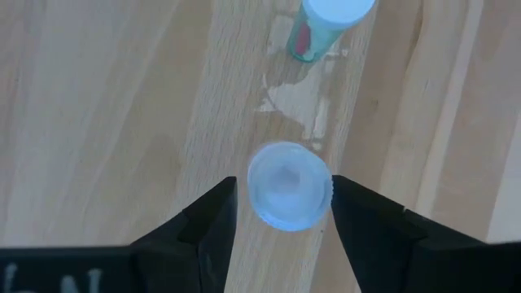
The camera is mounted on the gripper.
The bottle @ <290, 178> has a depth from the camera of 10 cm.
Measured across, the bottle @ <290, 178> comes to 3 cm.
